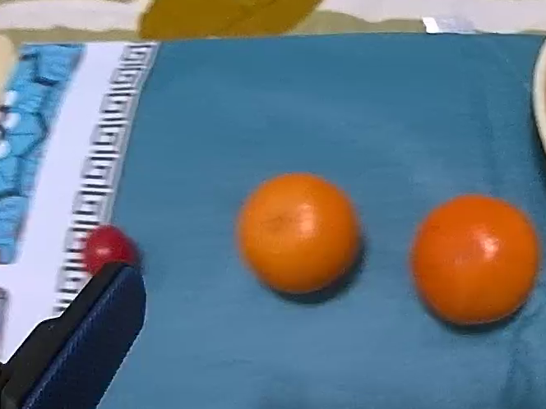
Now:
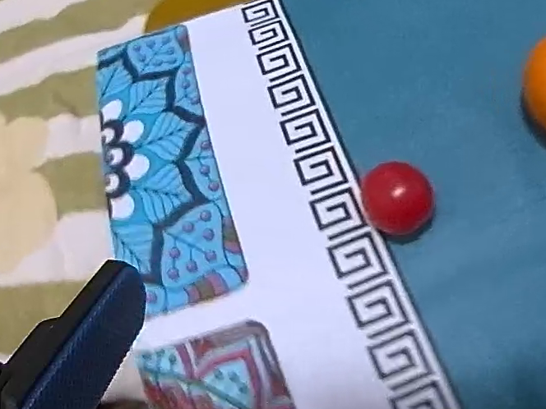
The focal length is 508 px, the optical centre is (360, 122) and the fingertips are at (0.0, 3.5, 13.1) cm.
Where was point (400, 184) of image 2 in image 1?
[107, 246]
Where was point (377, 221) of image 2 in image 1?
[83, 265]
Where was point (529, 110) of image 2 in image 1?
[242, 237]
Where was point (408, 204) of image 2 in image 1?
[100, 264]
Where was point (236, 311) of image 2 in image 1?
[0, 278]
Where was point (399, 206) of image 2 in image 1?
[96, 262]
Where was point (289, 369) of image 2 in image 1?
[5, 332]
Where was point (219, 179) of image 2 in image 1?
[34, 183]
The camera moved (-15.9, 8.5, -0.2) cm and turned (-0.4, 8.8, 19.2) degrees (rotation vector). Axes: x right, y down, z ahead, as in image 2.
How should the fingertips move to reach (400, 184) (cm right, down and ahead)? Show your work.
Match in image 1: (107, 246)
Lens distortion: too large to triangulate
Estimated depth ≈ 21.6 cm
Right of the camera = (x - centre x) · depth / focal length = (400 - 360) · 21.6 / 508 = 1.7 cm
Down from the camera = (y - centre y) · depth / focal length = (184 - 122) · 21.6 / 508 = 2.6 cm
From the fingertips = (right, down, depth) - fingertips = (1.7, 2.6, 21.6) - (0.0, 3.5, 13.1) = (1.7, -0.9, 8.5) cm
Between the fingers? no
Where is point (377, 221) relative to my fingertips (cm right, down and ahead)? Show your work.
Match in image 1: (83, 265)
Lens distortion: too large to triangulate
Estimated depth ≈ 21.7 cm
Right of the camera = (x - centre x) · depth / focal length = (377 - 360) · 21.7 / 508 = 0.7 cm
Down from the camera = (y - centre y) · depth / focal length = (221 - 122) · 21.7 / 508 = 4.2 cm
From the fingertips = (right, down, depth) - fingertips = (0.7, 4.2, 21.7) - (0.0, 3.5, 13.1) = (0.7, 0.7, 8.6) cm
Between the fingers? no
